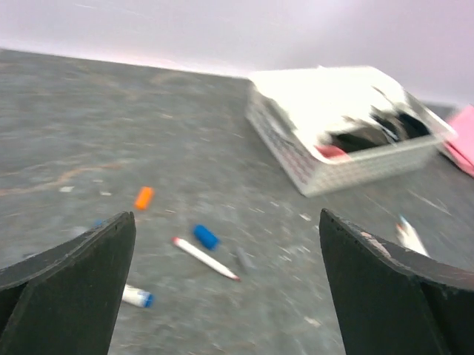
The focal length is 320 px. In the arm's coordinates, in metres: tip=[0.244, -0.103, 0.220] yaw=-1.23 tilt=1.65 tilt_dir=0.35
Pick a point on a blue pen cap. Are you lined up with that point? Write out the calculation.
Blue pen cap: at (205, 236)
Where the gripper would land if lowered vertically: (186, 351)
Error right in the picture ≈ 0.010 m
Error up in the picture ≈ 0.121 m
Picture right, in the arm's axes = (cos(yaw), sin(yaw)) = (cos(-1.23), sin(-1.23)) = (0.334, -0.942)
Picture up, in the arm's axes = (-sin(yaw), cos(yaw)) = (0.942, 0.334)
Move = error right × picture right + error up × picture up = 0.010 × (0.334, -0.942) + 0.121 × (0.942, 0.334) = (0.117, 0.031) m
Target = tip + move = (0.244, -0.103) + (0.117, 0.031) = (0.361, -0.072) m
Distance to move = √(0.117² + 0.031²) = 0.121 m
Lined up (within 0.02 m)? 0.121 ≥ 0.02, so no
